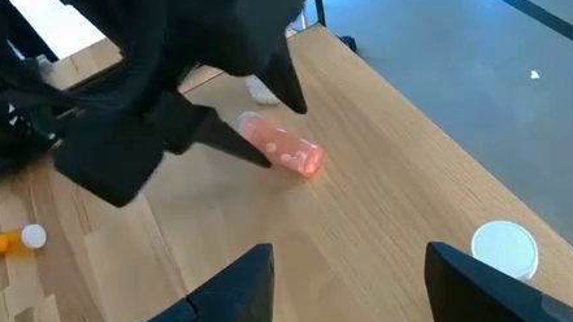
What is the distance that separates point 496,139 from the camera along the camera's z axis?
1.396m

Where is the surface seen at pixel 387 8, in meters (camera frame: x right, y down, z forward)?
(0.470, -0.702, 1.947)

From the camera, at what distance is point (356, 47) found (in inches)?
72.10

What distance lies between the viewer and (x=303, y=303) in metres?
0.233

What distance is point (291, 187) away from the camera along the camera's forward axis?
0.925 feet

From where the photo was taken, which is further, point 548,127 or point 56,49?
point 548,127

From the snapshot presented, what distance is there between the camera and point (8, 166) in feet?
1.844

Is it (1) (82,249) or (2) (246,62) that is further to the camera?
(1) (82,249)

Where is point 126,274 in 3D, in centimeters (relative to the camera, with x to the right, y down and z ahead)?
(-16.6, 11.9, 44.2)

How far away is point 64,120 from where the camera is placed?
592 mm

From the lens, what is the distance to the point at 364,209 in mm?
259

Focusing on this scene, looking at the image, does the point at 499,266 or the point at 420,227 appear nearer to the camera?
the point at 499,266

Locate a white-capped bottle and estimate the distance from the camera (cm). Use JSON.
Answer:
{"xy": [502, 247], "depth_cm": 16.7}

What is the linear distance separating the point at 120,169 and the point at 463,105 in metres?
1.505

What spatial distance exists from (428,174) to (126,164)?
0.584ft

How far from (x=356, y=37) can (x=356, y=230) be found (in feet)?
5.724

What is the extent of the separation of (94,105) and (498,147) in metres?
1.414

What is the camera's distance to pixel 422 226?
9.60 inches
